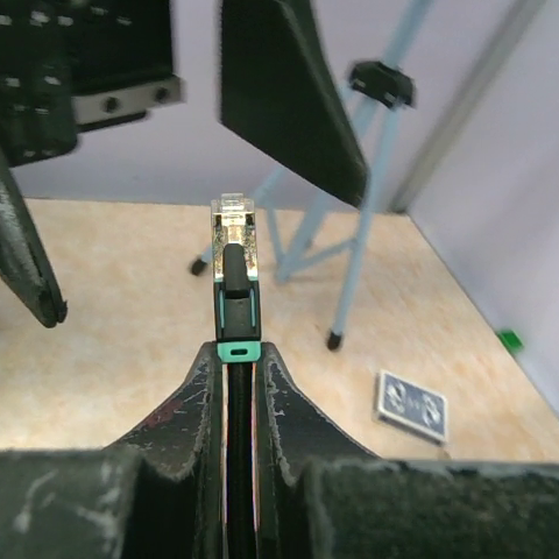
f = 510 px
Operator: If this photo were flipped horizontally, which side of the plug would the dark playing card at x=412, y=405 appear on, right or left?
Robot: left
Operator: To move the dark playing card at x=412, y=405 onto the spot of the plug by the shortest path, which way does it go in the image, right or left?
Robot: left
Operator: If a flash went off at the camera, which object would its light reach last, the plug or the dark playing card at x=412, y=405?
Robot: the dark playing card
